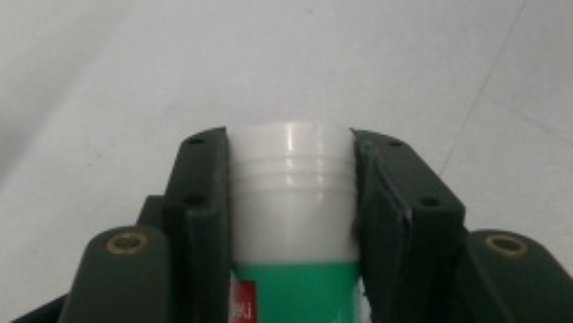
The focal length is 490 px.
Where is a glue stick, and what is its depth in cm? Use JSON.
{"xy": [294, 250], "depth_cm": 7.9}
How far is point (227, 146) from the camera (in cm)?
9.3
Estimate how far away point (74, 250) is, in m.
0.129
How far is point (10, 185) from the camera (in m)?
0.131
